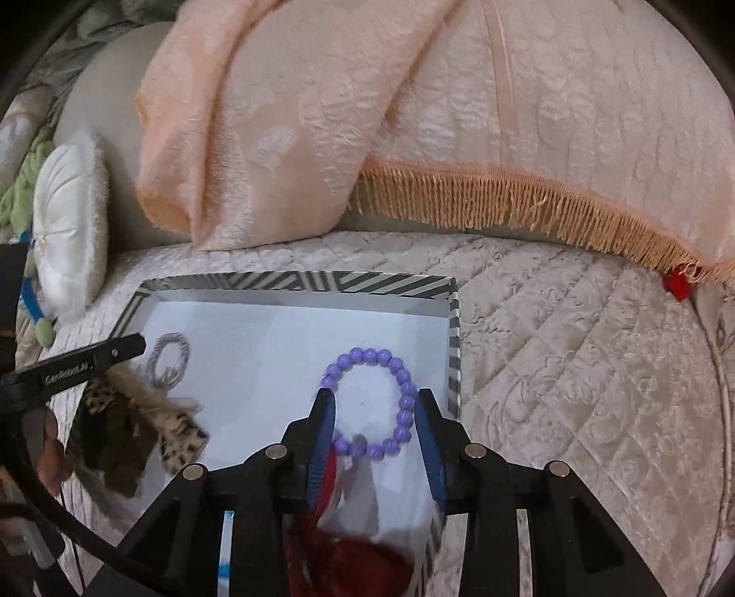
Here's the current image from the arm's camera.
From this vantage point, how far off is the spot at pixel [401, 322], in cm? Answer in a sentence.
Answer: Measured from the camera, the spot at pixel [401, 322] is 19.8 cm away.
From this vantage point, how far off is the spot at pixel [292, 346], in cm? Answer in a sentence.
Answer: Measured from the camera, the spot at pixel [292, 346] is 20.2 cm away.
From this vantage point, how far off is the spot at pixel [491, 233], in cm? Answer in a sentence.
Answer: Measured from the camera, the spot at pixel [491, 233] is 23.6 cm away.
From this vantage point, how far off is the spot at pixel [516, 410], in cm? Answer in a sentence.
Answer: Measured from the camera, the spot at pixel [516, 410] is 15.0 cm away.
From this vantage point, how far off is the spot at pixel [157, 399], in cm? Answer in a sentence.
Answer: Measured from the camera, the spot at pixel [157, 399] is 16.4 cm away.
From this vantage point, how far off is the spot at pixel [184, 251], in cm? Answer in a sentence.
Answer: Measured from the camera, the spot at pixel [184, 251] is 35.1 cm away.
